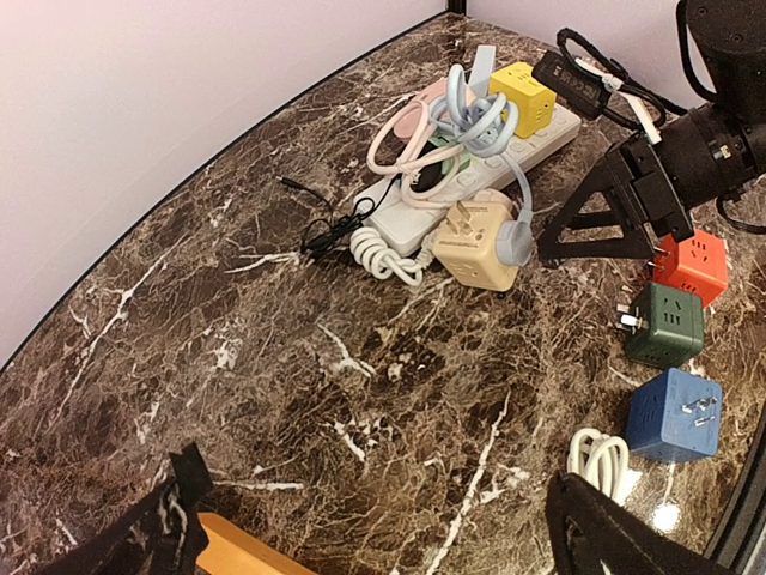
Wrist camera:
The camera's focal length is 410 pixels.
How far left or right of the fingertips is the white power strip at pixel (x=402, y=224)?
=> Roughly 2.4 centimetres right.
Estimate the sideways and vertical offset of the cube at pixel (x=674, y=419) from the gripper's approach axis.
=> You'd move 21.6 centimetres right and 9.4 centimetres down.
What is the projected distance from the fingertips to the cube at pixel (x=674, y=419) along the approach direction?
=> Looks like 11.3 centimetres.
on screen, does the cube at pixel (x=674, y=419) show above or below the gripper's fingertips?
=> The cube at pixel (x=674, y=419) appears above the gripper's fingertips in the shot.
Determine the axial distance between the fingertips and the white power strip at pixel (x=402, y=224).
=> 31.0 centimetres ahead.
